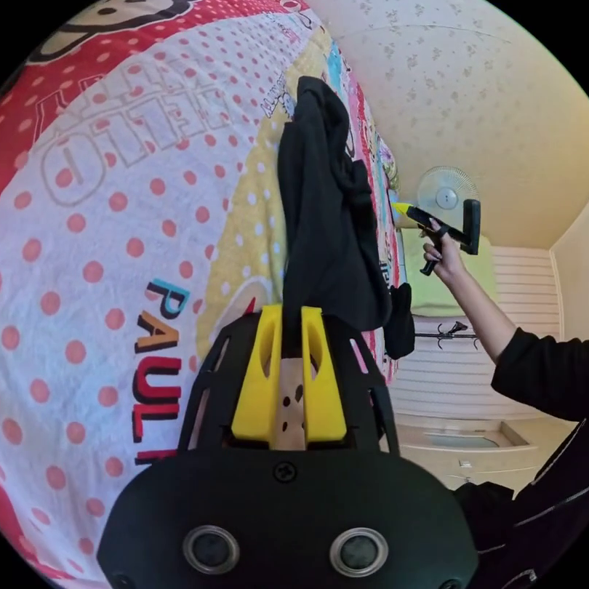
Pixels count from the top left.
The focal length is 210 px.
Has the spot at pixel (181, 339) got more than 0.22 m of space between it and the camera?
A: No
B: Yes
A
Depth of the spot at pixel (165, 167) from the viewer?
A: 0.13 m
B: 0.08 m
B
the depth at the spot at pixel (416, 424)?
A: 2.08 m
B: 0.95 m
A
how far is the spot at pixel (165, 167) from the spot at pixel (425, 292) in real life
A: 0.59 m
B: 2.53 m
C: 1.22 m
B
What's the length of the vector from the spot at pixel (416, 424) to the spot at pixel (467, 353)?
A: 0.61 m
B: 1.16 m
C: 0.32 m
D: 2.18 m
B
Estimate the distance from the camera to the spot at pixel (467, 353).
A: 0.72 m
B: 1.21 m
C: 3.42 m
D: 2.04 m
D
how far the spot at pixel (420, 257) from the spot at pixel (421, 352)
A: 1.20 m
B: 2.03 m
C: 3.43 m
A
